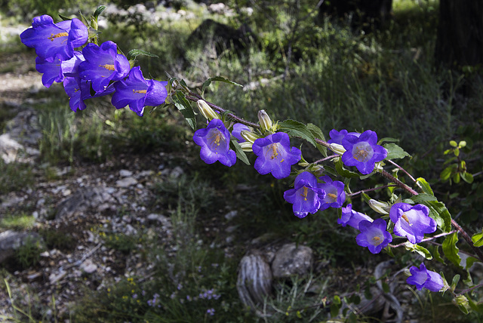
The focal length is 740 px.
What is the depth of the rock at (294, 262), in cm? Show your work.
Edges: (272, 261), (312, 261)
Real span ≈ 6.8 cm
Span in pixels = 312 − 272 = 40 px
Distance = focal length × real span ÷ span in pixels = 740 × 6.8 ÷ 40 = 125.8 cm
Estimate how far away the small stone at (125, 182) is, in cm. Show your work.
Edges: (116, 186), (136, 179)
Real span ≈ 5.4 cm
Span in pixels = √((136 − 116)² + (186 − 179)²) = 21 px
Distance = focal length × real span ÷ span in pixels = 740 × 5.4 ÷ 21 = 190.3 cm
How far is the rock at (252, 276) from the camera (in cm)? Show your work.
Edges: (259, 252), (249, 308)
Real span ≈ 9.1 cm
Span in pixels = √((259 − 249)² + (308 − 252)²) = 57 px
Distance = focal length × real span ÷ span in pixels = 740 × 9.1 ÷ 57 = 118.1 cm
